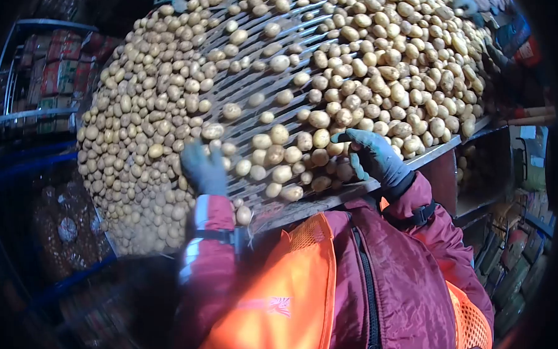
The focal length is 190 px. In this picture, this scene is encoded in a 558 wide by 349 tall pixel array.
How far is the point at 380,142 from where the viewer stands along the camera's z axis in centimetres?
32.3

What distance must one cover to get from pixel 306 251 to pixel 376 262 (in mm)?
103

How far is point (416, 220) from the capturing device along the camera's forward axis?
299mm

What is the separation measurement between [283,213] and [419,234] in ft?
1.15

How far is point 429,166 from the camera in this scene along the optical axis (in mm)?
513

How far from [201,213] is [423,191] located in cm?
45.9

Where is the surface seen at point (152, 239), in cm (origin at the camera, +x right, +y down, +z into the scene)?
(-48.8, 26.3, 60.3)

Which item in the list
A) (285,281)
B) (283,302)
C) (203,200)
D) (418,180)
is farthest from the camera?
(203,200)

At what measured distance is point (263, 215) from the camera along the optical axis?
557 millimetres

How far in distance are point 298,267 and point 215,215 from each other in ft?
0.79

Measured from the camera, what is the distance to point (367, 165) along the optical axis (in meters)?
0.36

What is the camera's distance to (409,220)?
0.31m

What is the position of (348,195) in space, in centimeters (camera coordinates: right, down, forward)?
(18.0, 5.6, 47.8)

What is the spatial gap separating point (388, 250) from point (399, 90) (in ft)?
1.33

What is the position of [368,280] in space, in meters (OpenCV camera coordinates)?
(0.095, 0.110, 0.163)

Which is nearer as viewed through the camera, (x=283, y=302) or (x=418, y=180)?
(x=283, y=302)

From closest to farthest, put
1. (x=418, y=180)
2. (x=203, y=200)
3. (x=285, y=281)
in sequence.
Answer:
(x=285, y=281)
(x=418, y=180)
(x=203, y=200)

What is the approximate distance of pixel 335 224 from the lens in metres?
0.38

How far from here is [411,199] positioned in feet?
0.94

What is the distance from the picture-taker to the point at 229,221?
43.9cm

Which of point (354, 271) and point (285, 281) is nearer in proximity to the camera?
point (354, 271)

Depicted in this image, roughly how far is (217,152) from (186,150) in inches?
3.84

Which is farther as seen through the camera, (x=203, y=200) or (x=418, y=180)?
(x=203, y=200)
